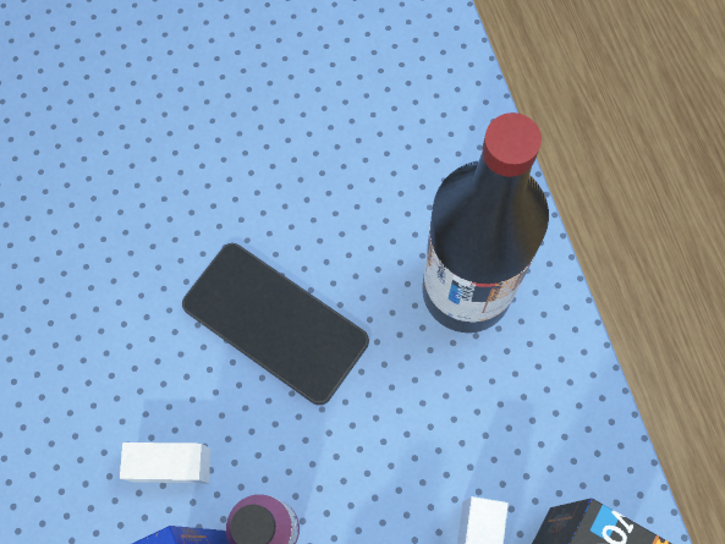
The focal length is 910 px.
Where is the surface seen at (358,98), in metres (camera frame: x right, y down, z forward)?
(-0.003, -0.158, 0.831)

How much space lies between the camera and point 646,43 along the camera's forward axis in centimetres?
162.8

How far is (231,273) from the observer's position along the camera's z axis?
77.8 cm

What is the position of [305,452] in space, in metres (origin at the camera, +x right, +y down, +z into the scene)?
(-0.047, 0.147, 0.741)

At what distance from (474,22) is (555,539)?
47.3 centimetres

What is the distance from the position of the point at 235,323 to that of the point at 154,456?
129 mm

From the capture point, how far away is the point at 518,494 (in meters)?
0.727

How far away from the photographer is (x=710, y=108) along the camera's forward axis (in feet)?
5.212

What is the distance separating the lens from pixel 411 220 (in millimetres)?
796

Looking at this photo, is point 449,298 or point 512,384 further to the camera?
point 512,384

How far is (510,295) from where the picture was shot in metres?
0.682

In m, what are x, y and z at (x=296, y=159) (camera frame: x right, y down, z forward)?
(-0.059, -0.100, 0.815)

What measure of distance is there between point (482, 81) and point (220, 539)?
45.6cm

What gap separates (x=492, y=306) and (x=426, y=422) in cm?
12.3

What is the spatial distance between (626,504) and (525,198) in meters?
0.306

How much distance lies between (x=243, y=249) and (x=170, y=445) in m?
0.178

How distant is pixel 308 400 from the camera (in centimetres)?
74.9

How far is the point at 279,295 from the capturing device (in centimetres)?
77.1

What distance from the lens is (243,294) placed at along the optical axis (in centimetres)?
77.2
